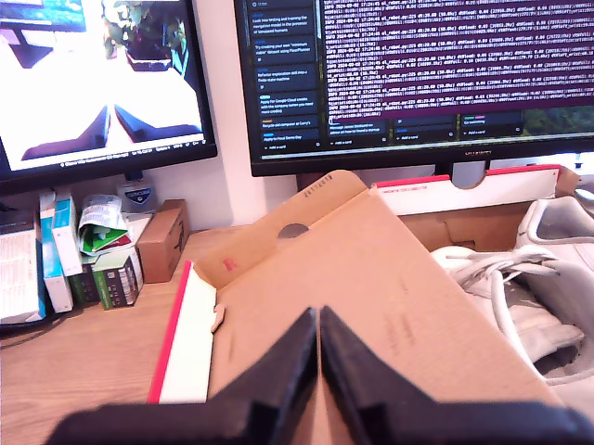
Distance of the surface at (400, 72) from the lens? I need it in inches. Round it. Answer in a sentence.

Measured from the camera, the surface at (400, 72) is 19 in away.

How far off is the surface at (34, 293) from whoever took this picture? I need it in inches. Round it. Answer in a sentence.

The depth of the surface at (34, 293) is 16 in.

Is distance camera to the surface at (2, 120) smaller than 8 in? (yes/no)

no

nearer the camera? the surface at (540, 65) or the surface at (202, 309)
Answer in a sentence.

Looking at the surface at (540, 65) and the surface at (202, 309), what sits nearer the lens is the surface at (202, 309).

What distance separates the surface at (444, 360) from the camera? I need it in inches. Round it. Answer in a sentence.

Seen from the camera, the surface at (444, 360) lies at a depth of 8 in.

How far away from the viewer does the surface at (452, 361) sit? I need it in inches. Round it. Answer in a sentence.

From where the picture was taken, the surface at (452, 361) is about 8 in away.

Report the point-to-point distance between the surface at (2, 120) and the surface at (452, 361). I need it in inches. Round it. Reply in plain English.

Straight-line distance, the surface at (2, 120) to the surface at (452, 361): 18 in.

